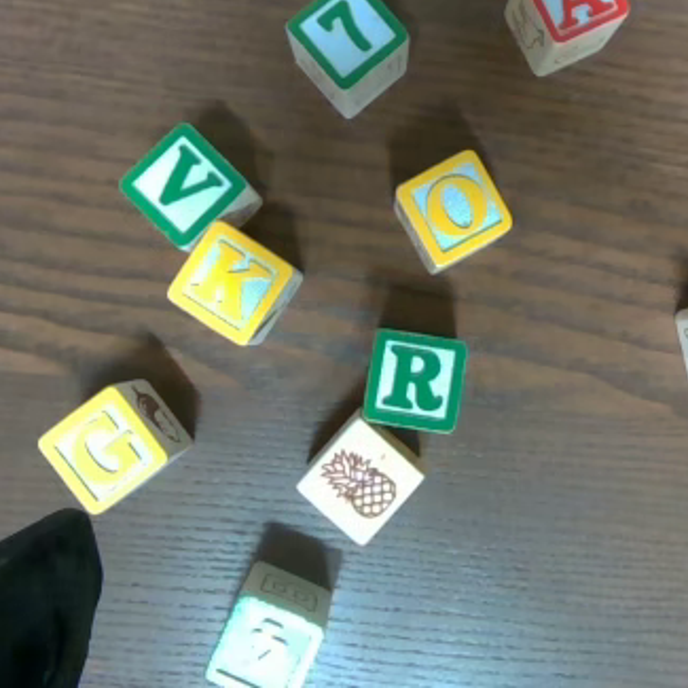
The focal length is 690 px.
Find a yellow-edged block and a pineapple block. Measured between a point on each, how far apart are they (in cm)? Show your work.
Yellow-edged block: at (454, 214), depth ≈ 22.4 cm
Pineapple block: at (360, 483), depth ≈ 21.8 cm
Gap in the image plane ≈ 9.1 cm
Depth gap = 22.4 - 21.8 = 0.6 cm
Straight-line distance = √(gap in the image plane² + depth gap²) = √(9.1² + 0.6²) = 9.1 cm
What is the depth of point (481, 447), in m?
0.252
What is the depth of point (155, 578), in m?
0.243
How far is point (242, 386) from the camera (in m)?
0.247
